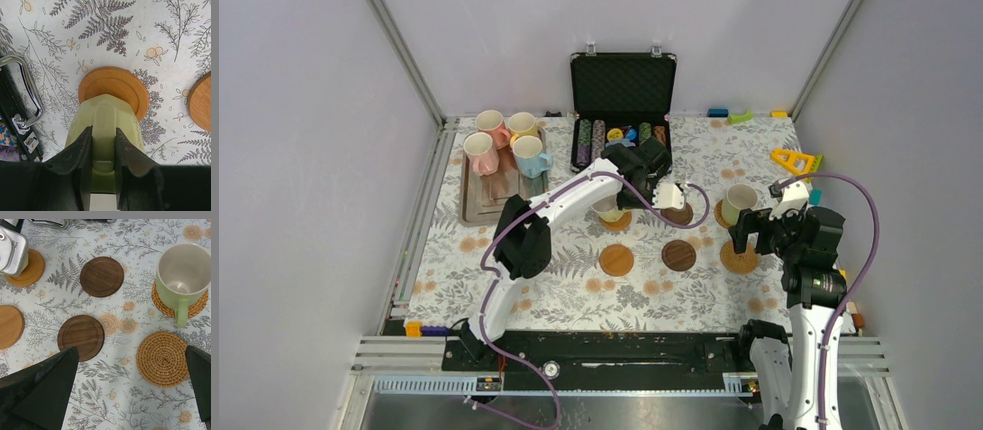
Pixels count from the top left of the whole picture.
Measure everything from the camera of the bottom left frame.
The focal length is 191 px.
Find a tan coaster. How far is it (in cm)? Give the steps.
Position in the image: (1, 326)
Edges: (2, 305), (2, 349)
Span in the image = 349 − 305 = 44 px
Real span ≈ 9.0 cm
Distance from the camera = focal length × real span / span in the image = 191 × 9.0 / 44 = 39.1 cm
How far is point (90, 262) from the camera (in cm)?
39.4
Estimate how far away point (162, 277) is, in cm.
32.2
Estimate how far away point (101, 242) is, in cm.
41.1
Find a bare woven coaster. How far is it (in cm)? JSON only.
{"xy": [163, 358], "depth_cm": 33.8}
